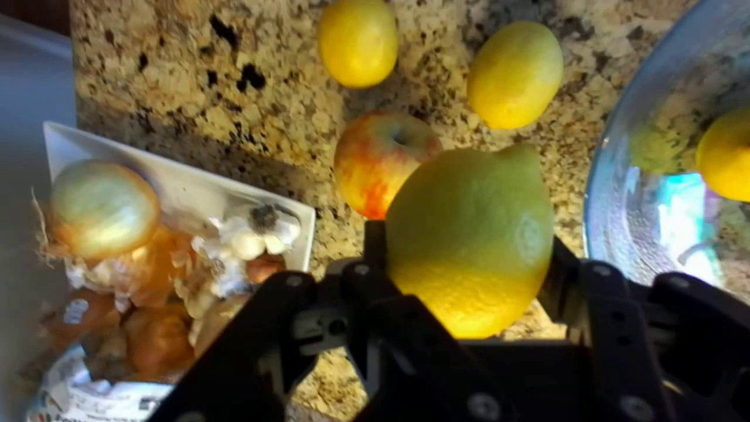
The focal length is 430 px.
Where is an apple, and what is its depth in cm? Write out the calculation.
Location: (389, 141)
Edge pixels: (344, 198), (412, 116)
Apparent size = √((412 − 344)² + (198 − 116)²) = 107 px
Actual size ≈ 7.8 cm
Distance = focal length × actual size ÷ apparent size = 430 × 7.8 ÷ 107 = 31.3 cm
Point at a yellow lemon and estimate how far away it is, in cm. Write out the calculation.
Location: (358, 33)
Edge pixels: (318, 43), (398, 43)
Apparent size = 398 − 318 = 80 px
Actual size ≈ 5.4 cm
Distance = focal length × actual size ÷ apparent size = 430 × 5.4 ÷ 80 = 29.0 cm
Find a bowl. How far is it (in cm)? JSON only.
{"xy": [662, 226], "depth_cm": 33.1}
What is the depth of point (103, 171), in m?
0.369
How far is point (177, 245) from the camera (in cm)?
41.8
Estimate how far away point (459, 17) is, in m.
0.309
